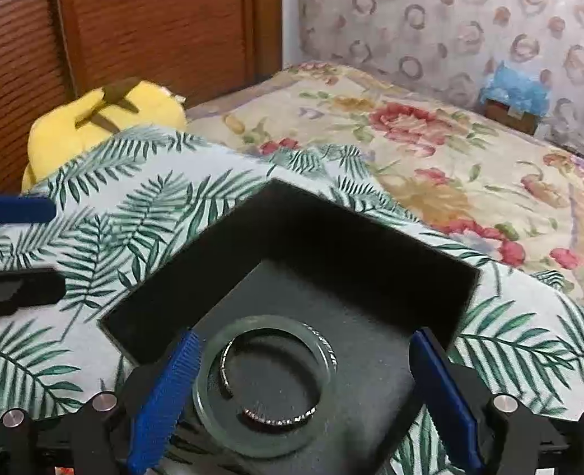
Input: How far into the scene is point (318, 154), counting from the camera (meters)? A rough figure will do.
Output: 0.72 meters
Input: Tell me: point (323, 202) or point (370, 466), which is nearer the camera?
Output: point (370, 466)
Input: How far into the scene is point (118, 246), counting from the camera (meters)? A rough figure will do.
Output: 0.24 meters
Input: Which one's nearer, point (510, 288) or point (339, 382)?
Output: point (339, 382)
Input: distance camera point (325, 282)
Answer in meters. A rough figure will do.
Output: 0.21 meters
